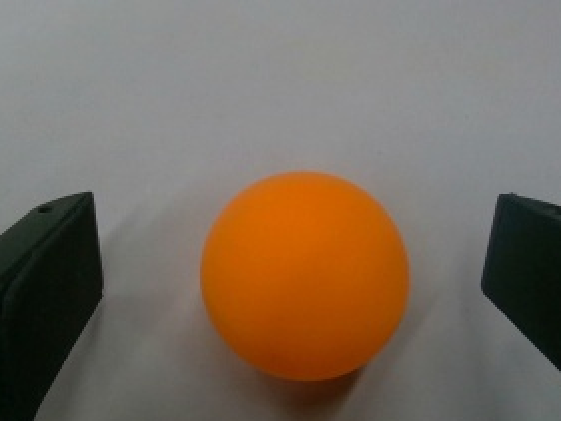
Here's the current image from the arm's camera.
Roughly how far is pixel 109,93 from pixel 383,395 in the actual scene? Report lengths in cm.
~10.6 centimeters
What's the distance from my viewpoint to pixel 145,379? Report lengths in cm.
~9.2 centimeters
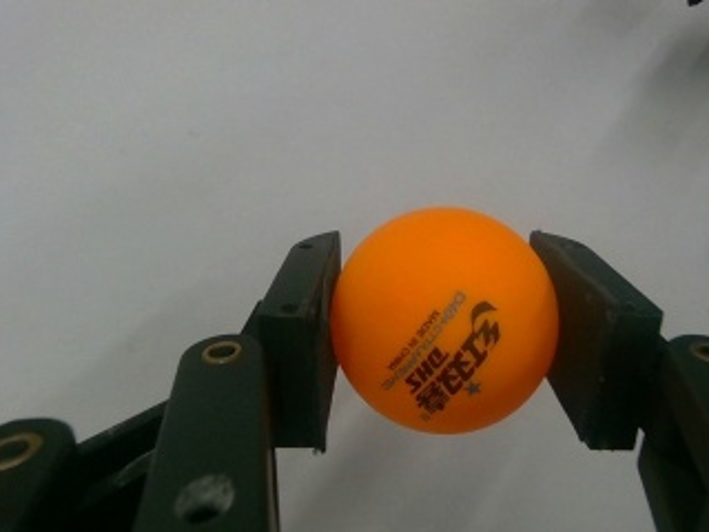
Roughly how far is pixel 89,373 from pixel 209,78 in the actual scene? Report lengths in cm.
~12.0 centimeters
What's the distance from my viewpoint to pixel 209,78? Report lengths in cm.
~19.6 centimeters
